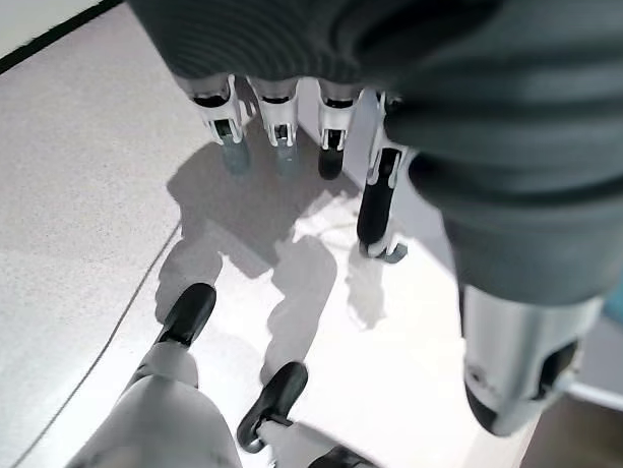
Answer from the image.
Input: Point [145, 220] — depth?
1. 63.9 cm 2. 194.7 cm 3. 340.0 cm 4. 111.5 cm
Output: 1
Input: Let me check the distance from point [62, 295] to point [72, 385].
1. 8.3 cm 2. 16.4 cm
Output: 2
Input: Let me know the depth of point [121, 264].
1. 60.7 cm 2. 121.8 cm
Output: 1
